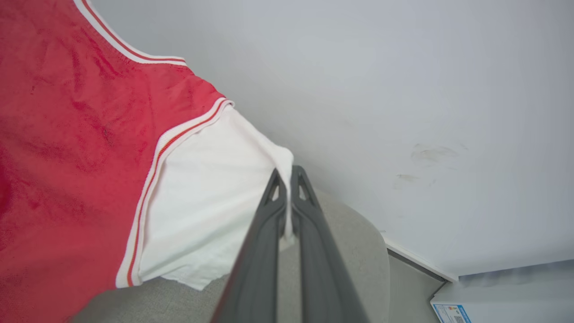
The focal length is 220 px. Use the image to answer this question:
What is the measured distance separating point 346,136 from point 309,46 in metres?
0.209

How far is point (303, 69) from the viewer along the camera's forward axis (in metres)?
0.426

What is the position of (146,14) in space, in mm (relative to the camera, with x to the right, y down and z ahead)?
(-291, -303, 451)

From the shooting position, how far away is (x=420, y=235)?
2.166 ft

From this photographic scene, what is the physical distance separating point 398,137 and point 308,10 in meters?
0.298

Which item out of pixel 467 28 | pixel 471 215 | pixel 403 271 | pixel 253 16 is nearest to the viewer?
pixel 467 28

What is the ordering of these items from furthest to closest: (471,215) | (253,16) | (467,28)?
1. (471,215)
2. (253,16)
3. (467,28)

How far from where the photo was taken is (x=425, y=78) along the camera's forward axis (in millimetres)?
364

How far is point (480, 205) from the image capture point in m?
0.507

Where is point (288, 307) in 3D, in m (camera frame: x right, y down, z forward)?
(0.004, 0.201, 0.290)

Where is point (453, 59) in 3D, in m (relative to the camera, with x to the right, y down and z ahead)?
(0.260, -0.152, 0.331)

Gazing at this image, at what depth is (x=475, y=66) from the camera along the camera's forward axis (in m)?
0.326

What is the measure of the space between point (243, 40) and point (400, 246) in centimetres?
77.5

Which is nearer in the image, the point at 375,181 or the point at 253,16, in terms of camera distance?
the point at 253,16

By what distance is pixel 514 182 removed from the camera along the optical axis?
0.436m

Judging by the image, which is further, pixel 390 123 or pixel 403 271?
pixel 403 271

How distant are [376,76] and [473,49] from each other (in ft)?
0.458

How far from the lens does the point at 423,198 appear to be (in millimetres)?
551

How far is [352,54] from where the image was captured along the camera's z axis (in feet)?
1.240

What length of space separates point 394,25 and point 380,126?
0.189 metres

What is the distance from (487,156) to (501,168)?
4.3 centimetres

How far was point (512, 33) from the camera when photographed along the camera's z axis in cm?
28.3
